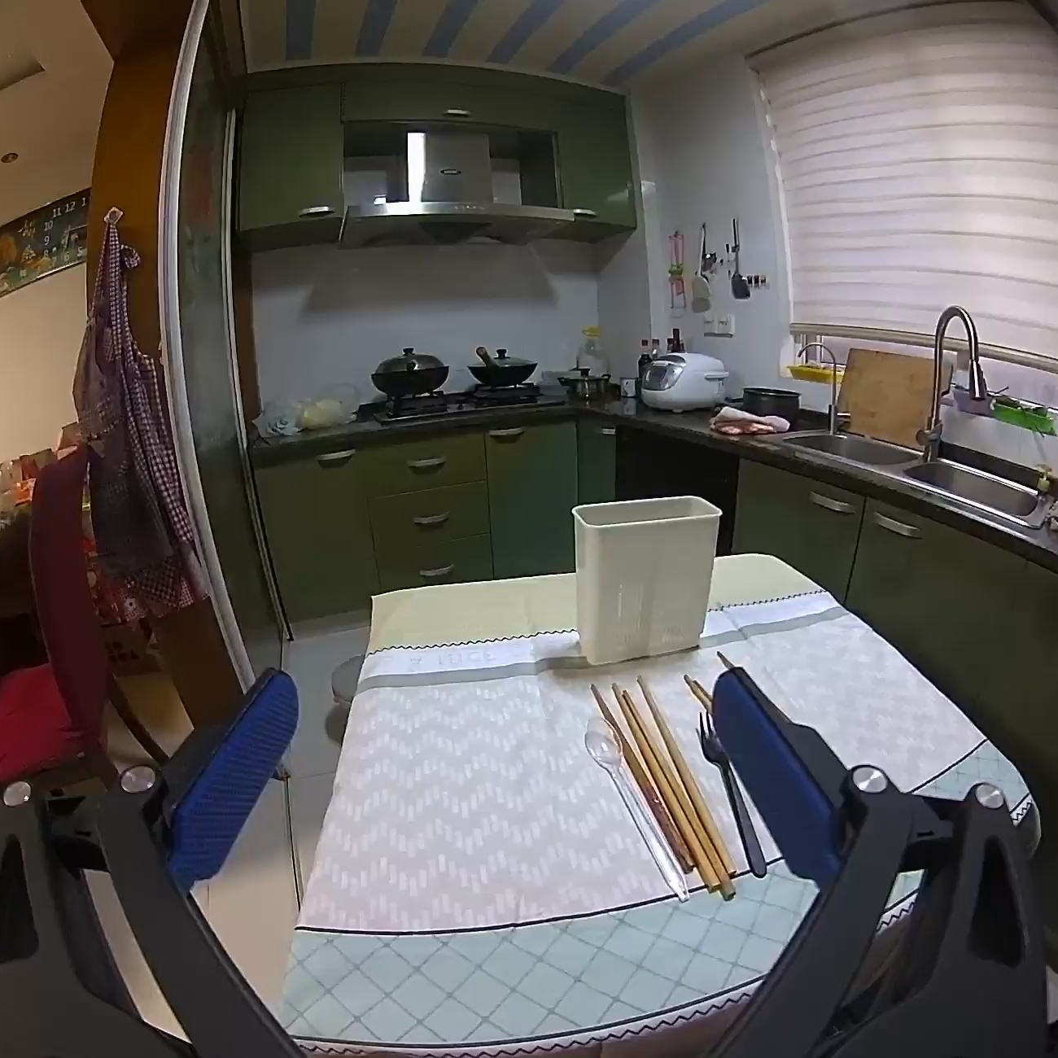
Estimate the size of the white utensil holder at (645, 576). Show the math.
Physical size ≈ 16.7 cm
Edges: (646, 500), (651, 656)
Apparent size = sqrt((651 - 646)^2 + (656 - 500)^2) = 156 px
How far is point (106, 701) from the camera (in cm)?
87.5
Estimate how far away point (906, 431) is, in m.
1.110
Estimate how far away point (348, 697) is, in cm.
134.4
